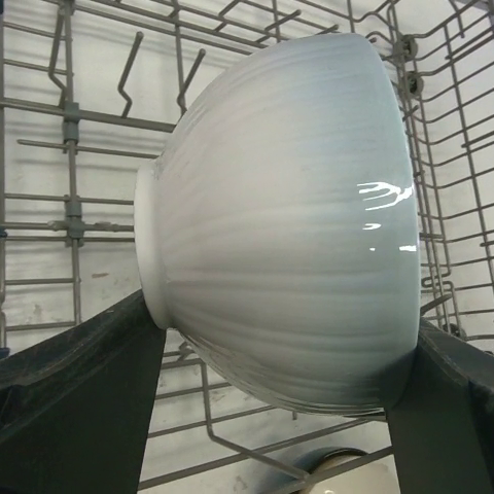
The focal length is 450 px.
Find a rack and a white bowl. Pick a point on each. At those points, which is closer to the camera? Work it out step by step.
Rack: at (78, 81), depth: about 36.6 cm
White bowl: at (278, 236), depth: about 9.0 cm
Depths: 9.0 < 36.6
Answer: white bowl
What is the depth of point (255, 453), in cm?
38.4
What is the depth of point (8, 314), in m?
0.312
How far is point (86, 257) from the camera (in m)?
0.348
